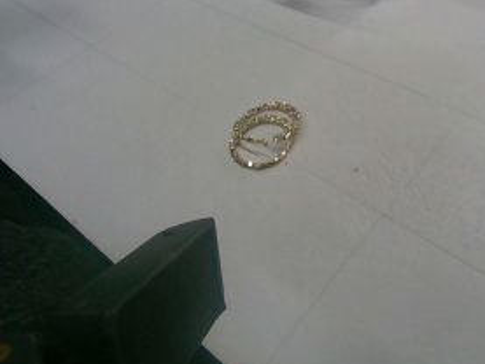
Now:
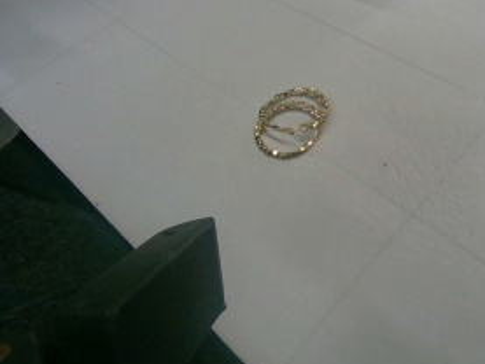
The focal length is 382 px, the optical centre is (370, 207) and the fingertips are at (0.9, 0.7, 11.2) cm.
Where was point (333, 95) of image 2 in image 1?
[304, 107]
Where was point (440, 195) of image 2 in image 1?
[409, 195]
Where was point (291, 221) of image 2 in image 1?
[267, 227]
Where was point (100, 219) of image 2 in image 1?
[77, 237]
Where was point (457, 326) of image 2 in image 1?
[431, 317]
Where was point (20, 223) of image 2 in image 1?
out of view
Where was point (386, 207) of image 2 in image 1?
[358, 209]
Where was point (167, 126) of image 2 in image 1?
[143, 144]
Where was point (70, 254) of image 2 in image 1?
[48, 272]
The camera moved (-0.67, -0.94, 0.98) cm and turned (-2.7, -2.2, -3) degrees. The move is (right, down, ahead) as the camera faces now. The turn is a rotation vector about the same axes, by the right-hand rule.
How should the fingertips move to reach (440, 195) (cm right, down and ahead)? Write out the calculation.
Same point in image 1: (409, 195)
Lens distortion: small
Without the rotation = (409, 195) rotated by (2.7, 2.2, 3) degrees = (425, 179)
Parallax in y = 179 - 195 = -16 px
Pixels from centre = 179 - 207 = -28 px
Depth = (focal length * move down - pixels from centre * move ahead) / parallax = (382 * (-0.94) - (-28) * 0.98) / (-16) = (-359.08 - (-27.44)) / (-16) = -331.64 / (-16) = 20.7 cm
Right of the camera = (x - centre x) * depth / focal length = (440 - 370) * 20.7 / 382 = 3.8 cm
Down from the camera = (y - centre y) * depth / focal length = (195 - 207) * 20.7 / 382 = -0.7 cm
From the fingertips = (right, down, depth) - fingertips = (3.8, -0.7, 20.7) - (0.9, 0.7, 11.2) = (2.9, -1.4, 9.5) cm
Would closing now pinch that exact spot? no
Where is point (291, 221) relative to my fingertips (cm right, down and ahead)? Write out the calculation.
Same point in image 1: (267, 227)
Lens distortion: small
Without the rotation = (267, 227) rotated by (2.7, 2.2, 3) degrees = (282, 204)
Parallax in y = 204 - 221 = -17 px
Pixels from centre = 204 - 207 = -3 px
Depth = (focal length * move down - pixels from centre * move ahead) / parallax = (382 * (-0.94) - (-3) * 0.98) / (-17) = (-359.08 - (-2.94)) / (-17) = -356.14 / (-17) = 20.9 cm
Right of the camera = (x - centre x) * depth / focal length = (291 - 370) * 20.9 / 382 = -4.3 cm
Down from the camera = (y - centre y) * depth / focal length = (221 - 207) * 20.9 / 382 = 0.8 cm
From the fingertips = (right, down, depth) - fingertips = (-4.3, 0.8, 20.9) - (0.9, 0.7, 11.2) = (-5.2, 0.1, 9.7) cm
Would closing now pinch that exact spot? no
